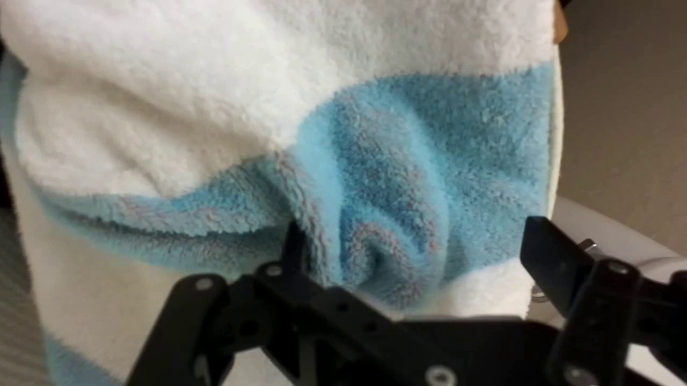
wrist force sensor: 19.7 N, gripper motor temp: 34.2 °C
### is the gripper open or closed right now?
it's open

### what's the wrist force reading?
19.7 N

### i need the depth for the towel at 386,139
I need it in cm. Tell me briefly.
Maybe 14.8 cm.

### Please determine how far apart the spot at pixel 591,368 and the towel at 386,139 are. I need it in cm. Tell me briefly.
About 9.8 cm apart.

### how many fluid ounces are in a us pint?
16 fluid ounces

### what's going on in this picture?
a black robot gripper is up against a fluffy, rumpled towel with blue and white stripes.

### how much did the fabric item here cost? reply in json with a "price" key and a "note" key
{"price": null, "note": "can't tell the price from a photo"}

